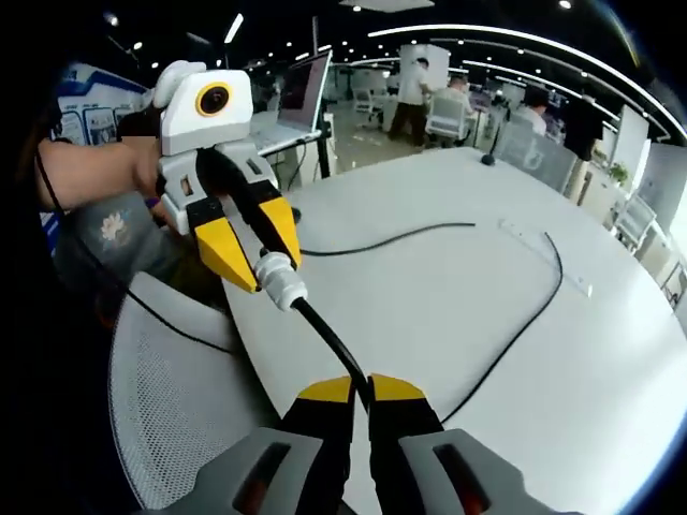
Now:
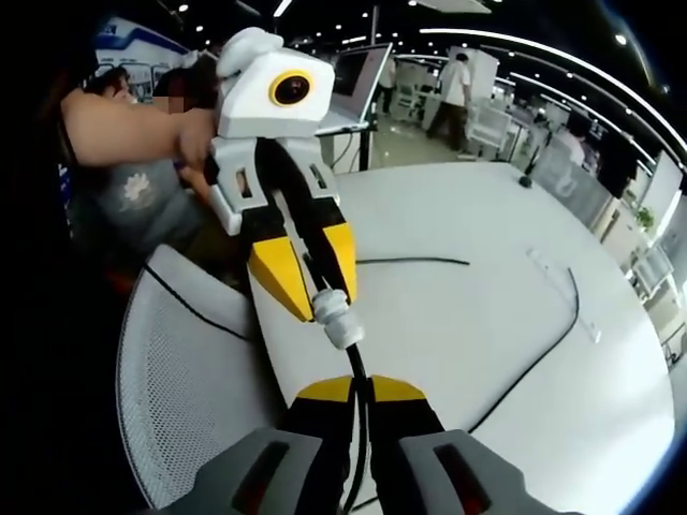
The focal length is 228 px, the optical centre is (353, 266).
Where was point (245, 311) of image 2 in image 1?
[226, 328]
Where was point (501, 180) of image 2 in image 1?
[463, 162]
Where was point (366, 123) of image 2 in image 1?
[319, 132]
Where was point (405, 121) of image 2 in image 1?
[365, 127]
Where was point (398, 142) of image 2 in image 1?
[362, 148]
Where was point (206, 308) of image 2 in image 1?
[188, 325]
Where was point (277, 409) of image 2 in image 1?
[269, 415]
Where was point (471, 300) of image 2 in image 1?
[446, 277]
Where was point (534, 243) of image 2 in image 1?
[503, 213]
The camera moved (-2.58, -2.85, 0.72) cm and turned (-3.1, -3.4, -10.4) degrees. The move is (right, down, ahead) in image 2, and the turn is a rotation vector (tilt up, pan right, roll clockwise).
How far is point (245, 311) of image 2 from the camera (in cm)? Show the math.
Same point in image 1: (226, 328)
Lens distortion: too large to triangulate
Estimated depth ≈ 32.5 cm
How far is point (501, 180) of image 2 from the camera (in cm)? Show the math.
Same point in image 1: (463, 162)
Lens distortion: too large to triangulate
Estimated depth ≈ 70.7 cm
